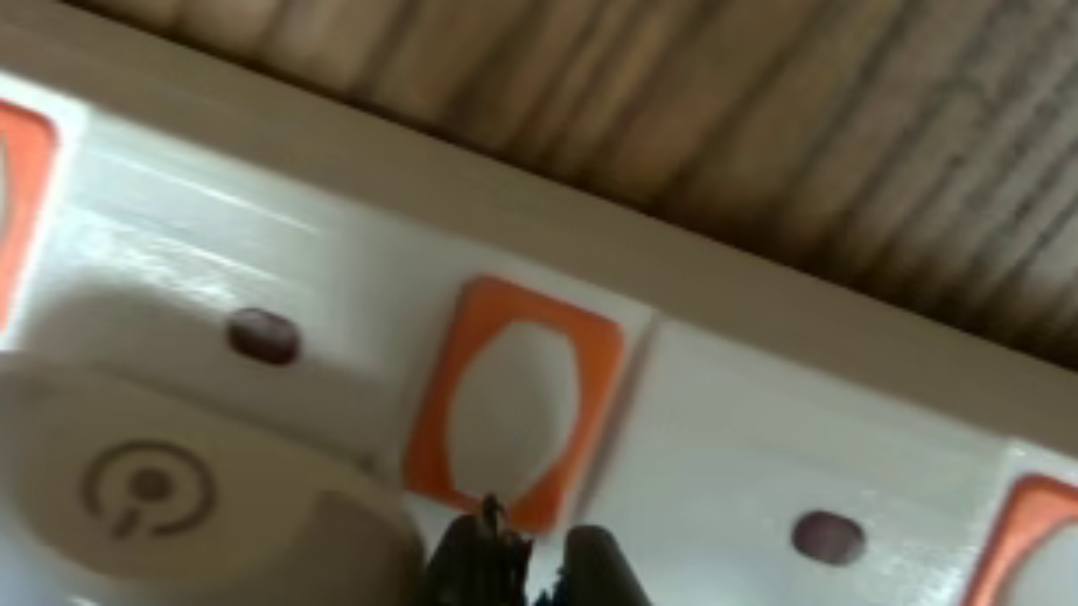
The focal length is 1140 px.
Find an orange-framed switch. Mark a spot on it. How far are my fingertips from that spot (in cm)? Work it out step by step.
Where the fingertips would meet: pixel (554, 580), depth ≈ 9.5 cm
Orange-framed switch: pixel (523, 331), depth ≈ 10.2 cm
Forward = object depth − fingertip depth = 10.2 − 9.5 = 0.7 cm
Right of the fingertips ≈ -0.3 cm
Down from the fingertips ≈ -2.0 cm
Total distance = √(forward² + right² + down²) = √(0.7² + (-0.3)² + (-2.0)²) = 2.1 cm
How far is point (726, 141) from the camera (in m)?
0.114
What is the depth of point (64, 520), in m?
0.078
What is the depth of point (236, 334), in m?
0.102
